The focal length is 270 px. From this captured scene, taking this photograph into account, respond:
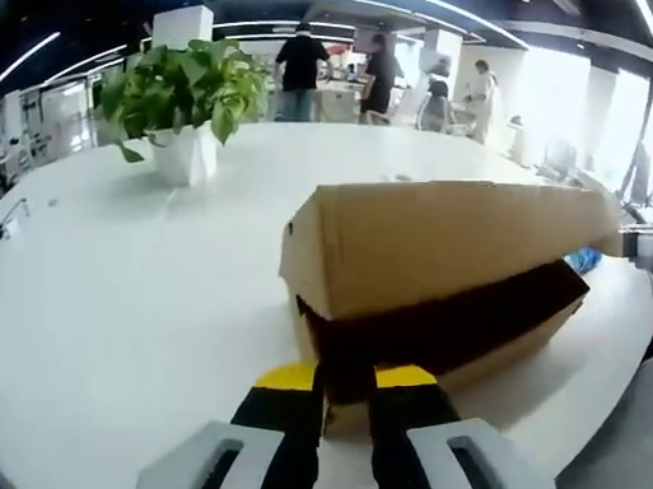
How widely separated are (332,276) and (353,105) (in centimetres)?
319.6

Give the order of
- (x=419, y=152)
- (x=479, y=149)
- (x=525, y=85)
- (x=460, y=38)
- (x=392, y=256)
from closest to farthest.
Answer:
(x=392, y=256), (x=419, y=152), (x=479, y=149), (x=525, y=85), (x=460, y=38)

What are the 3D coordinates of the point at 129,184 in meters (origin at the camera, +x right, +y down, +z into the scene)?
(-0.479, -0.141, 0.508)

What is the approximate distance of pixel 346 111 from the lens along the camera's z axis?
283.7cm

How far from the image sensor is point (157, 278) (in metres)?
0.289

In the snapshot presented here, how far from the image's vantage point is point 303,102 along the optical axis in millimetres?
2524

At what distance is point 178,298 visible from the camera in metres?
0.269

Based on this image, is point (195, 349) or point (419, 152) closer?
point (195, 349)

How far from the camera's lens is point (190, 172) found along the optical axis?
486 millimetres

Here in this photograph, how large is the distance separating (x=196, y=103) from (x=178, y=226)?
0.218 m

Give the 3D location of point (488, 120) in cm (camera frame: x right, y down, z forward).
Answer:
(229.0, -179.0, 304.6)

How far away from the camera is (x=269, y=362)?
22.2 cm

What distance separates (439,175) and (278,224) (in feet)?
1.517

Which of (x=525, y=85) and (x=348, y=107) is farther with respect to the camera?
(x=525, y=85)

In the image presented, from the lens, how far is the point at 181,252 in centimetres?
33.1

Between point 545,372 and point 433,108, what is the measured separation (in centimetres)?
291.4

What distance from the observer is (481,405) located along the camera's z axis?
0.182m
